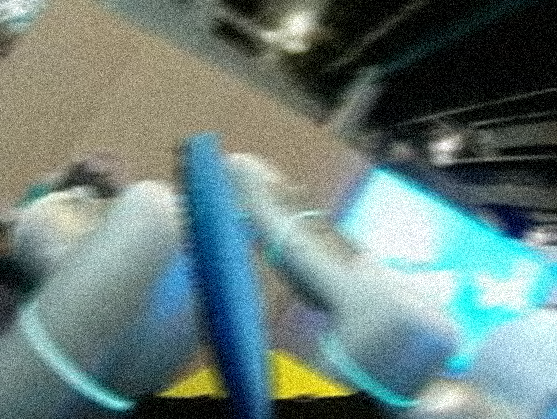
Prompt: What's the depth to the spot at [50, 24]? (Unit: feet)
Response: 7.3

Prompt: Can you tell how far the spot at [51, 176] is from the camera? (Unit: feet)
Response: 5.8

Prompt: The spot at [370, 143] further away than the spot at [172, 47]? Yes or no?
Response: Yes.

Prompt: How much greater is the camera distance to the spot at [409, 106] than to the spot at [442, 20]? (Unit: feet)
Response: 7.9

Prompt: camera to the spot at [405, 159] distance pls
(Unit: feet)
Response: 26.4

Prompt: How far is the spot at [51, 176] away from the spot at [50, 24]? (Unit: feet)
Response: 4.0

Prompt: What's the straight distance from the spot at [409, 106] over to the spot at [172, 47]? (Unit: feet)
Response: 19.7

